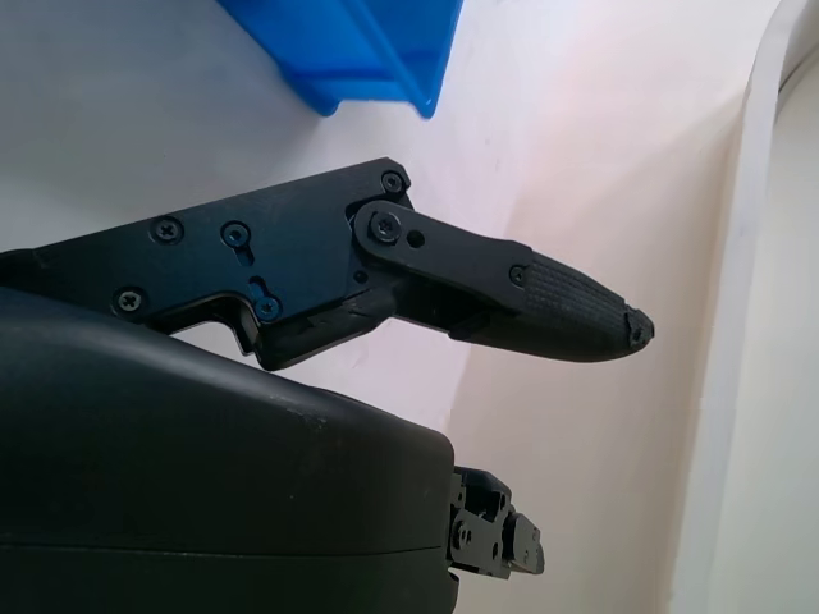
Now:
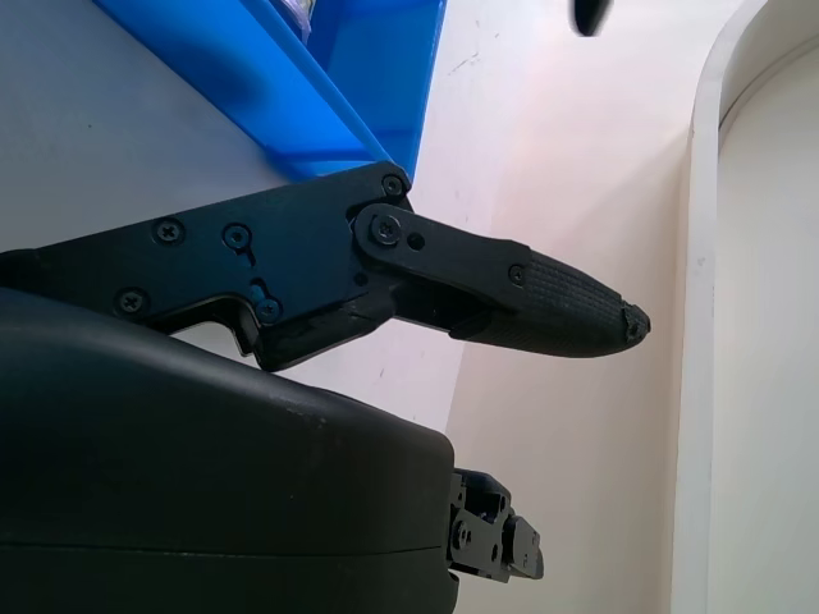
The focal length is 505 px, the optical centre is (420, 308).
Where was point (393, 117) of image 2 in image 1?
[420, 38]
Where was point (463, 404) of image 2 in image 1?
[479, 363]
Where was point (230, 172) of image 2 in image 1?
[243, 85]
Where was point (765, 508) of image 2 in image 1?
[780, 491]
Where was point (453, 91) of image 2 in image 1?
[492, 28]
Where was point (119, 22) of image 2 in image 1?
out of view
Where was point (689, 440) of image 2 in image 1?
[707, 415]
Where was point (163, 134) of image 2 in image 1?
[170, 34]
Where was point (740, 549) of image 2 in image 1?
[748, 529]
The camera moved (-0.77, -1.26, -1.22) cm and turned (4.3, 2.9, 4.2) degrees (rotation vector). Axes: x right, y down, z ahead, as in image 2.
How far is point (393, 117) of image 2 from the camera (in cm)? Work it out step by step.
In image 1: (420, 38)
Lens distortion: small
Corrected for the turn = (420, 38) rotated by (-4.3, -2.9, -4.2) degrees = (377, 86)
Shift in y = 86 − 117 = -31 px
Pixels from centre = 86 − 308 = -222 px
Depth = (focal length × move down − pixels from centre × move ahead) / shift = (505 × (-1.26) − (-222) × (-1.22)) / (-31) = (-636.3 − 270.84) / (-31) = -907.14 / (-31) = 29.3 cm
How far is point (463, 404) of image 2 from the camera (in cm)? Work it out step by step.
In image 1: (479, 363)
Lens distortion: small
Corrected for the turn = (479, 363) rotated by (-4.3, -2.9, -4.2) degrees = (459, 398)
Shift in y = 398 − 404 = -6 px, too small to triangulate
Estimated depth ≈ 80.5 cm
